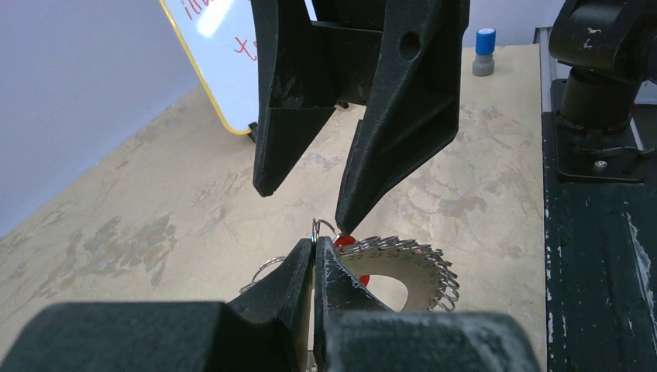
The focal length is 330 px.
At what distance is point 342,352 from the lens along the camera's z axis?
0.100ft

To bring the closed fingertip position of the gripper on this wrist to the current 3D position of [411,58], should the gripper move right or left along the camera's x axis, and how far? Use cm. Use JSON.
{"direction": "right", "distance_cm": 3.5}

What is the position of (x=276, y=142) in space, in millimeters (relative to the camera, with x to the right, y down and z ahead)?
(-28, -23, 167)

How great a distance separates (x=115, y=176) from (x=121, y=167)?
2.2 centimetres

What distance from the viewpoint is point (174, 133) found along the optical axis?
0.62 metres

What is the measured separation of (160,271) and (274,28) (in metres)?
0.32

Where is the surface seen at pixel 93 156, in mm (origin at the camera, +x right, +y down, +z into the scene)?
(-460, -62, 631)

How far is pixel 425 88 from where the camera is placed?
0.15 m

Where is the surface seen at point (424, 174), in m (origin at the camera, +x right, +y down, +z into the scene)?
(0.107, -0.017, 0.390)

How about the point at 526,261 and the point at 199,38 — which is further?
the point at 199,38

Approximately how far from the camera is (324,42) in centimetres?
17.1

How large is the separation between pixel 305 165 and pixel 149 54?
1.656 feet

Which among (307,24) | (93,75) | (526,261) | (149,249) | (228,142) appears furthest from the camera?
(93,75)

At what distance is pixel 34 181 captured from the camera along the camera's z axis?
0.56m

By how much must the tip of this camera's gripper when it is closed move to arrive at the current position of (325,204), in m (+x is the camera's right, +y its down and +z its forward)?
(-0.001, -0.007, 0.242)

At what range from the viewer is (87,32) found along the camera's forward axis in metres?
0.60

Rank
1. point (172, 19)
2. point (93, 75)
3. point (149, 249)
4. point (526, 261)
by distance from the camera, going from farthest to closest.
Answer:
point (93, 75) → point (172, 19) → point (149, 249) → point (526, 261)

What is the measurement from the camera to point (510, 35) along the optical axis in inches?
23.84

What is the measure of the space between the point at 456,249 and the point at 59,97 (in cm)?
68.2

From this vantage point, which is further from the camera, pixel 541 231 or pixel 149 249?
pixel 149 249

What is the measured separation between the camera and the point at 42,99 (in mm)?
552

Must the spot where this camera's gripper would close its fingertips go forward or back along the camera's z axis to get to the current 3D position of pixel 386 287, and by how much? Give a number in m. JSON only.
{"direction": "forward", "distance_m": 0.148}

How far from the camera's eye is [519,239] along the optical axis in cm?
30.3

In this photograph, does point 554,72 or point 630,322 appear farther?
point 554,72

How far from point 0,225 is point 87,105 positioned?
9.44 inches

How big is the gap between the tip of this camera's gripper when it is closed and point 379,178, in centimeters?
4.1

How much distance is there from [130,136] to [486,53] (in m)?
0.69
